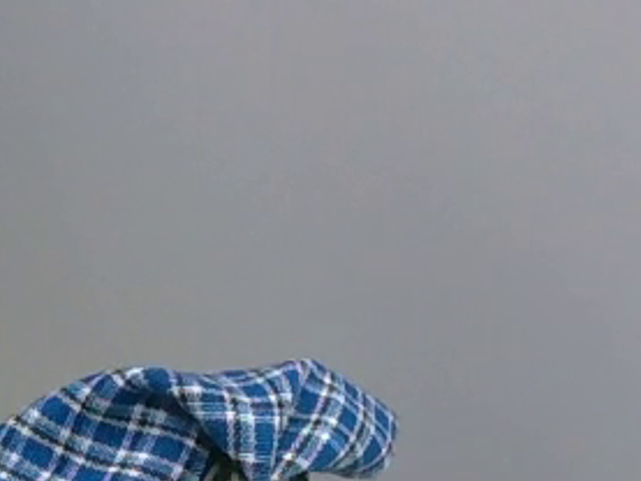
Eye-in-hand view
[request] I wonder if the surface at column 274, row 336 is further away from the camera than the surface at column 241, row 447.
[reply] Yes
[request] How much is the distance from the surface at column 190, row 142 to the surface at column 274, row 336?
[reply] 14.9 centimeters
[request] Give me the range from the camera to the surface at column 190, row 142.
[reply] 55.7 centimeters
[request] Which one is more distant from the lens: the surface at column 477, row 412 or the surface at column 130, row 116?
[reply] The surface at column 477, row 412
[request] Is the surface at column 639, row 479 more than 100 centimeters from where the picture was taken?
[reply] No
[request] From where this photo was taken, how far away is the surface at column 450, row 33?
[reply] 51.3 centimeters
